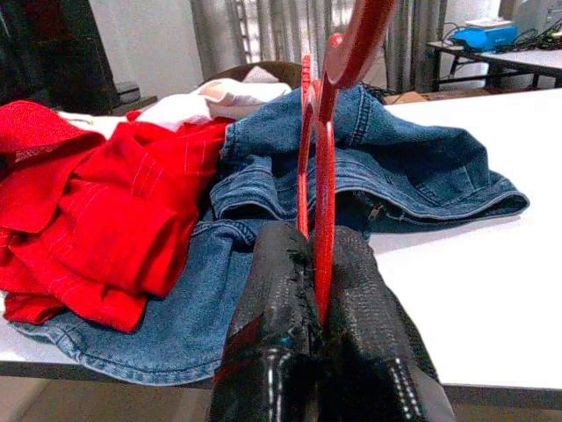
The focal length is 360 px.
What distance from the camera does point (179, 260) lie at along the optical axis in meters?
0.259

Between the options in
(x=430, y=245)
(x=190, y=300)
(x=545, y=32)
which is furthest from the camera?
(x=545, y=32)

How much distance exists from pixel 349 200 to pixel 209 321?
150mm

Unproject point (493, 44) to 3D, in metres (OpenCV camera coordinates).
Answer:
(0.823, -0.636, 1.352)

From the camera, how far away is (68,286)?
0.239m

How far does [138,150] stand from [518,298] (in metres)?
0.283

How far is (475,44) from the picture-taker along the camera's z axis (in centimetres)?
138.9

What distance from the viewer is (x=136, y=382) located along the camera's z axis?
0.195 metres

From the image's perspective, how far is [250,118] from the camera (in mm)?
297

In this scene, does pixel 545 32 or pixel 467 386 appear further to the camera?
pixel 545 32

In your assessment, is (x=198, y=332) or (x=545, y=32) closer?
(x=198, y=332)

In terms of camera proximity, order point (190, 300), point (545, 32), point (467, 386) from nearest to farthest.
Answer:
point (467, 386), point (190, 300), point (545, 32)

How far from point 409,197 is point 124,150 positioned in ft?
0.762

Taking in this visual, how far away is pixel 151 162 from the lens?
10.48 inches

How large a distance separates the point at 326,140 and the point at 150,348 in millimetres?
189

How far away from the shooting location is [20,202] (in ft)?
0.913

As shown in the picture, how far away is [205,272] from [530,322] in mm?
206

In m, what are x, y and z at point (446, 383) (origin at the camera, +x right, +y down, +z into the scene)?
(0.085, 0.089, 0.180)

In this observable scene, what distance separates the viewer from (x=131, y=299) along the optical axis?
9.38 inches

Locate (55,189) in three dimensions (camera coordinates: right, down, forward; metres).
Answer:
(-0.174, -0.015, 0.272)

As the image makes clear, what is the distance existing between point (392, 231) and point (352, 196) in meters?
0.050

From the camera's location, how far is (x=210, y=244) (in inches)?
10.32
